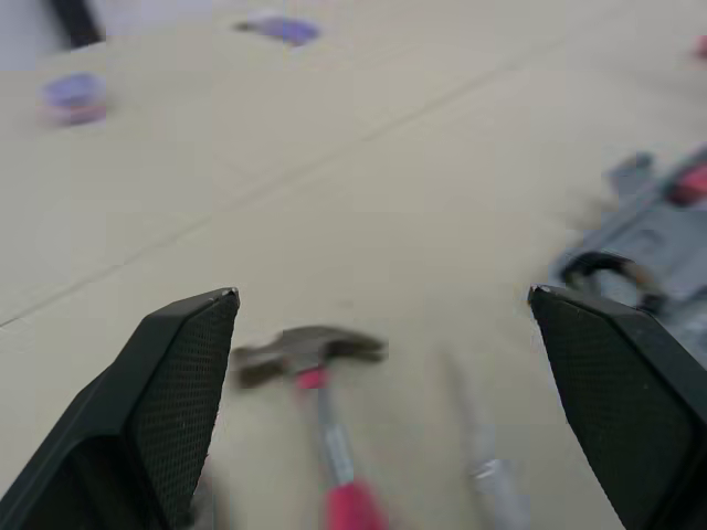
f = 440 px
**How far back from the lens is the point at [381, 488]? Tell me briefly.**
The depth of the point at [381, 488] is 170 mm.

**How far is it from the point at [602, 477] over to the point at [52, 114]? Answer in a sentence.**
A string stretched from the point at [602, 477] to the point at [52, 114] would measure 493 mm.

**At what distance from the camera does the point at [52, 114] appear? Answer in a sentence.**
Seen from the camera, the point at [52, 114] lies at a depth of 403 mm.

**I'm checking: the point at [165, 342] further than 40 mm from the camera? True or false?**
true

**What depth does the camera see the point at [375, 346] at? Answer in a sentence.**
In this image, the depth of the point at [375, 346] is roughly 214 mm.

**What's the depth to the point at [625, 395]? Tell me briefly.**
The point at [625, 395] is at a depth of 68 mm.

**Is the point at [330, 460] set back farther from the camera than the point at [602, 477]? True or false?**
true

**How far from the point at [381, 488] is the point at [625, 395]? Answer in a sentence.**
The actual distance between the point at [625, 395] and the point at [381, 488] is close to 126 mm.

